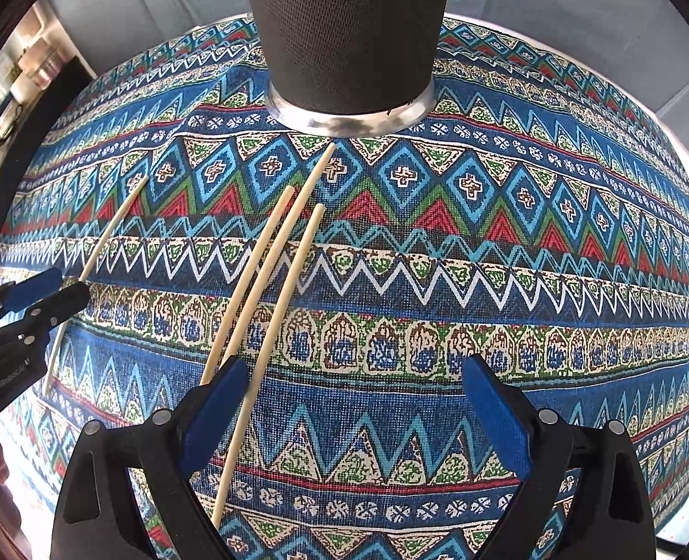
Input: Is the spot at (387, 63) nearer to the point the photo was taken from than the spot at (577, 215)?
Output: yes
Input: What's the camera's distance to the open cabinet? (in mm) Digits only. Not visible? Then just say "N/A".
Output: N/A
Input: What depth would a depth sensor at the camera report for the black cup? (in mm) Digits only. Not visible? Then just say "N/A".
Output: 97
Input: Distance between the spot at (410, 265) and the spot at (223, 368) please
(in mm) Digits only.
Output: 92
